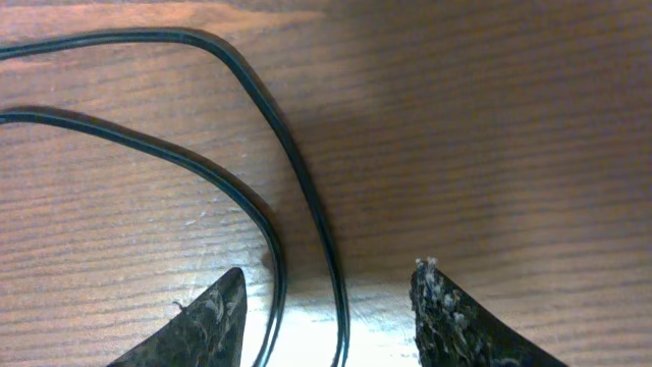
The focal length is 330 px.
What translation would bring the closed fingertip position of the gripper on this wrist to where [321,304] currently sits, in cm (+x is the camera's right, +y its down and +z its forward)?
(0.0, 0.8, 2.1)

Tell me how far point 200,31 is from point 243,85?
2.6 cm

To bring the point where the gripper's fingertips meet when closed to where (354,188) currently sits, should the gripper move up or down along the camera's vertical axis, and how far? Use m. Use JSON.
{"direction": "up", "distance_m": 0.033}

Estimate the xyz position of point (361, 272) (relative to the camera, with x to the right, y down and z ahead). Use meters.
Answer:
(0.013, 0.031, 0.115)

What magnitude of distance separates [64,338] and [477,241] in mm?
155

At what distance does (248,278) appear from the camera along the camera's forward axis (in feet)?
0.387

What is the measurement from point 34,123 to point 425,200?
14.8cm

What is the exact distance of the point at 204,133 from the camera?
0.119 meters

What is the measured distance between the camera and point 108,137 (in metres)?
0.121

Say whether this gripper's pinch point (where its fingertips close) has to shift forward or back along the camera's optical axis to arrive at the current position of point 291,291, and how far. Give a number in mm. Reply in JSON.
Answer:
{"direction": "forward", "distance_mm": 22}

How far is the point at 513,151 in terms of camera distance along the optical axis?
111mm

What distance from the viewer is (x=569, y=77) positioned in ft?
0.360

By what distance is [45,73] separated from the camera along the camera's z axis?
0.405ft

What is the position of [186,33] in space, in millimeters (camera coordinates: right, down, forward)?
(-49, -54, 119)

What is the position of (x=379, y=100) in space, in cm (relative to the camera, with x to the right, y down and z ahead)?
(2.0, -2.8, 11.4)

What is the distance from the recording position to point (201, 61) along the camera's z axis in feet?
0.391

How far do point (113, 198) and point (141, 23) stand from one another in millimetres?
65

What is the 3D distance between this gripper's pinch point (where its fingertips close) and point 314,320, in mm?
26

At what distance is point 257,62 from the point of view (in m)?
0.118

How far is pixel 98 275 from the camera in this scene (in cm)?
12.2

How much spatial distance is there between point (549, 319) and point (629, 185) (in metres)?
0.052

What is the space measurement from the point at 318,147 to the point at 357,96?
0.073 feet
